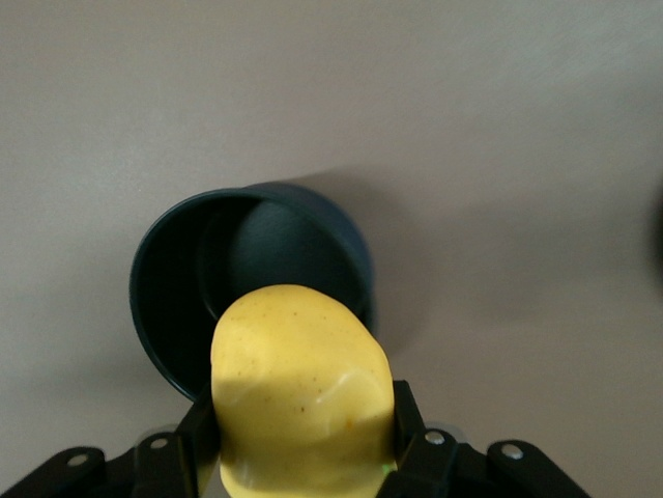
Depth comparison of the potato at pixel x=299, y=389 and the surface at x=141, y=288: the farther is the surface at x=141, y=288.
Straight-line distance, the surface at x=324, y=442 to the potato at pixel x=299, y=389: 2cm.
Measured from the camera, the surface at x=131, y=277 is 29cm away.
